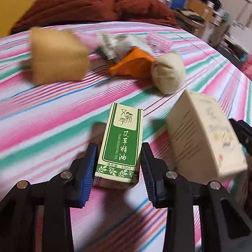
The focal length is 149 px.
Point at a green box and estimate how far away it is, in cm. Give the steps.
Location: (120, 146)
Endpoints: (103, 140), (140, 149)
Span in pixels = √((140 − 103)² + (149 − 140)²) = 38 px
Physical span ≈ 2.9 cm
Distance from the camera = focal length × physical span ÷ span in pixels = 149 × 2.9 ÷ 38 = 11.4 cm
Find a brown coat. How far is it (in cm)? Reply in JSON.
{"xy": [97, 5], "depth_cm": 33.5}
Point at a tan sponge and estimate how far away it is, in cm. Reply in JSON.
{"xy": [58, 57], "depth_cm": 16.6}
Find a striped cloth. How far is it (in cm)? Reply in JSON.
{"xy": [0, 121], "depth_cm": 12.7}
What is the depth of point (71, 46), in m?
0.173
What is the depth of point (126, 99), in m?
0.196
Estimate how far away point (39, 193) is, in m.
0.061
